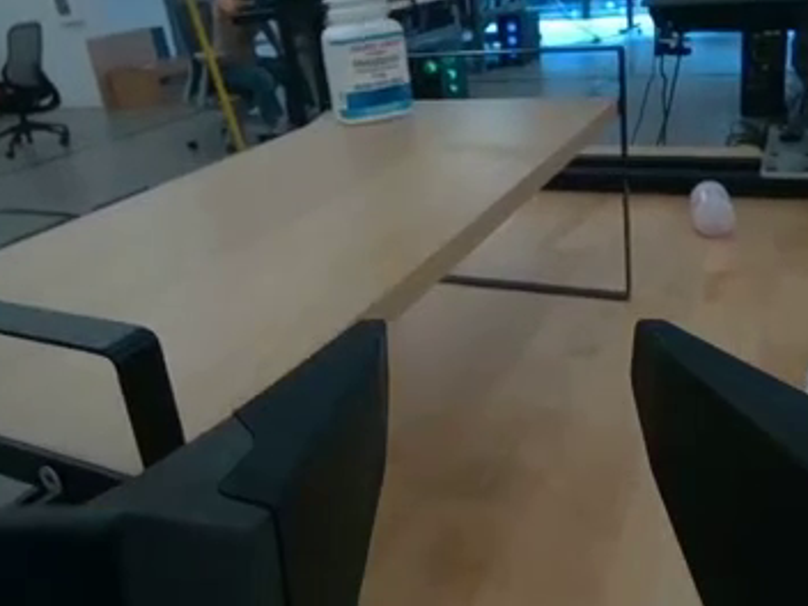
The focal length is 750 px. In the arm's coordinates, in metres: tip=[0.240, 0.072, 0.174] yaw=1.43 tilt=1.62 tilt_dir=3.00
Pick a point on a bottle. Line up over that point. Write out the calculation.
Bottle: at (370, 56)
Where the gripper would land: below the image
Error right in the image ≈ -0.057 m
Error up in the image ≈ 0.390 m
Image right, in the arm's axes = (cos(yaw), sin(yaw)) = (cos(1.43), sin(1.43)) = (0.140, 0.990)
Image up, in the arm's axes = (-sin(yaw), cos(yaw)) = (-0.990, 0.140)
Move = error right × image right + error up × image up = -0.057 × (0.140, 0.990) + 0.390 × (-0.990, 0.140) = (-0.394, -0.002) m
Goal = tip + move = (0.240, 0.072) + (-0.394, -0.002) = (-0.154, 0.070) m
Distance to move = √((-0.394)² + (-0.002)²) = 0.394 m
Lined up before moving (within 0.02 m)? 0.394 ≥ 0.02, so no
